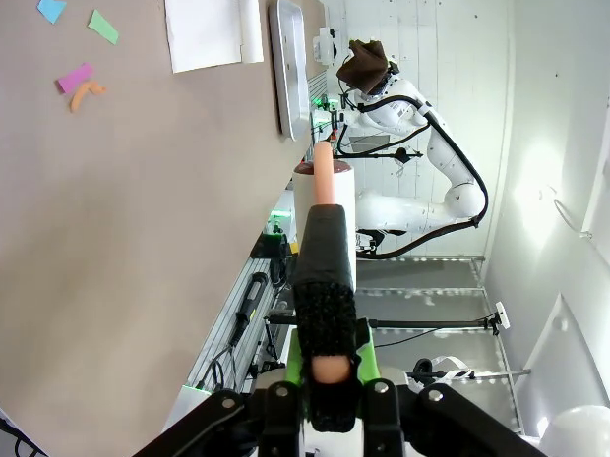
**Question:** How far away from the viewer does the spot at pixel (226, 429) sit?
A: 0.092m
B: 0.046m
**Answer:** A

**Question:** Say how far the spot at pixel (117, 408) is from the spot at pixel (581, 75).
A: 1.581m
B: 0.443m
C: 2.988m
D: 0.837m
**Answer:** C

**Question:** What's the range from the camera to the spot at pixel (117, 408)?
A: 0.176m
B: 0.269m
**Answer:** B

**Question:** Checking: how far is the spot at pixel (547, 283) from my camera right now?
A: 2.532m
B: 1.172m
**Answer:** A

